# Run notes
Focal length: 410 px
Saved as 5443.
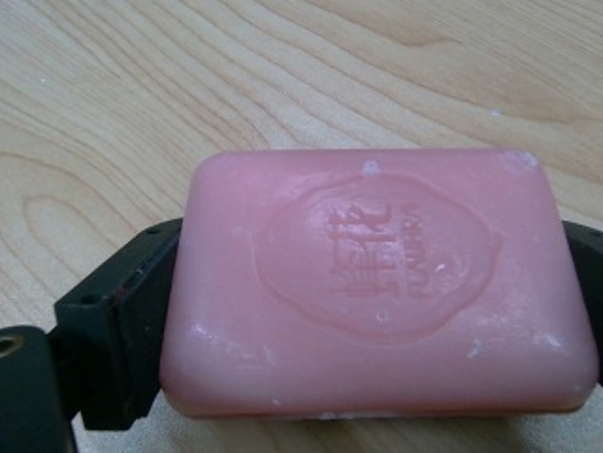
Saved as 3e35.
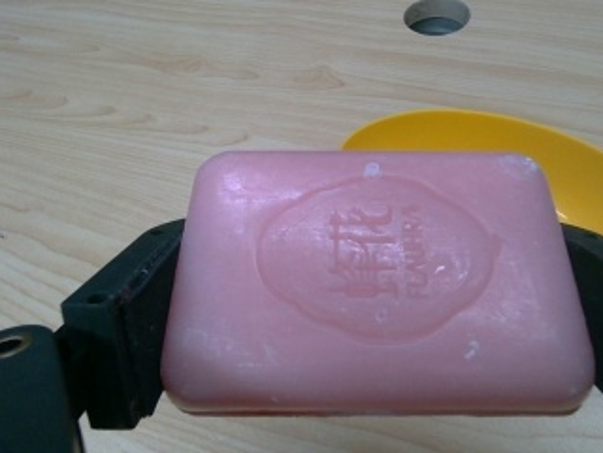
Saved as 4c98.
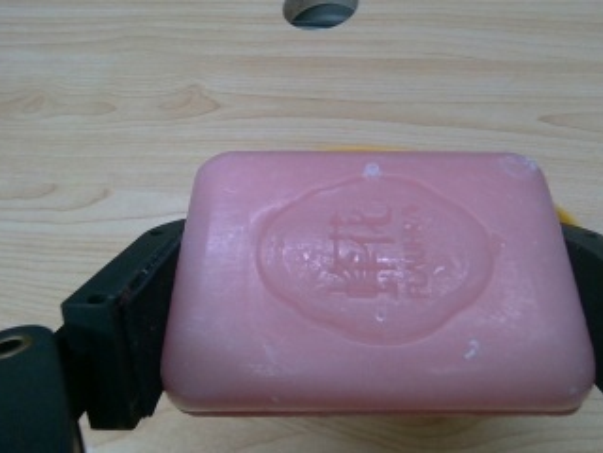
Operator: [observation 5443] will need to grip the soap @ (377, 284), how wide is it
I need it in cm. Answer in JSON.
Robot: {"result_cm": 4.7}
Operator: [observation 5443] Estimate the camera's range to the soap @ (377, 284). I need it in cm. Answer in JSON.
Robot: {"result_cm": 6.8}
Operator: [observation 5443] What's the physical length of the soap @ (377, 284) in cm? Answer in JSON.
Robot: {"result_cm": 7.1}
